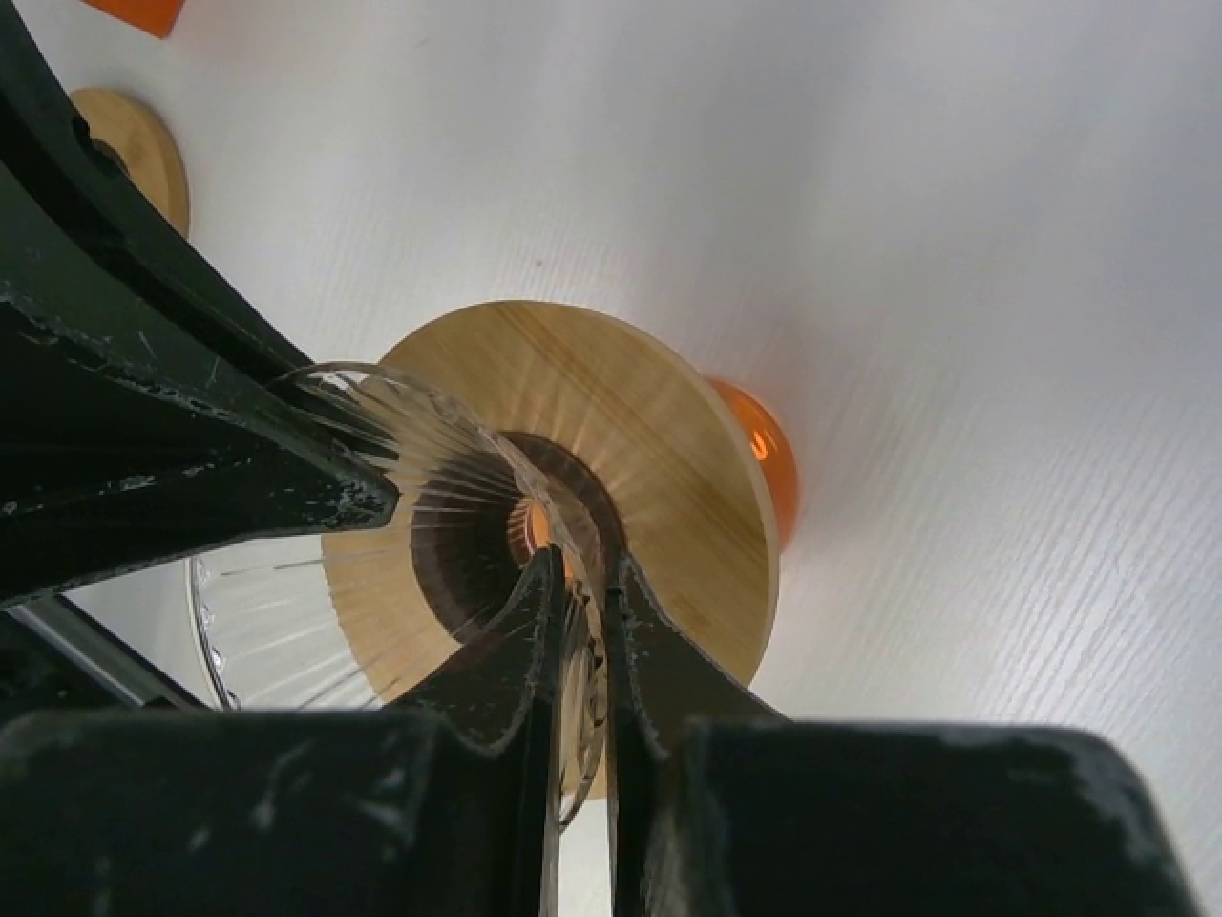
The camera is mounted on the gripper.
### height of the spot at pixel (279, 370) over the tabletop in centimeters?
Its height is 18.5 cm.

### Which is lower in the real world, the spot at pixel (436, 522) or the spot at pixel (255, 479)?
It's the spot at pixel (436, 522).

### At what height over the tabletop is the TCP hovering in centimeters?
I'd estimate 15.4 cm.

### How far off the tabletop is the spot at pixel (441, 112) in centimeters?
Its height is 0.0 cm.

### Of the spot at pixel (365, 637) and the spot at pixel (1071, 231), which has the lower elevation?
The spot at pixel (1071, 231) is lower.

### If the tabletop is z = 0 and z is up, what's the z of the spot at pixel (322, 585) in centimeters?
Its height is 14.6 cm.

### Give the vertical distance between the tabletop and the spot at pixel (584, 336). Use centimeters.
Its height is 13.7 cm.

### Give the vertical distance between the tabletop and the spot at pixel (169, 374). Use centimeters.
It's 21.3 cm up.

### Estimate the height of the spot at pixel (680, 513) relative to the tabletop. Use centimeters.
It's 13.7 cm up.

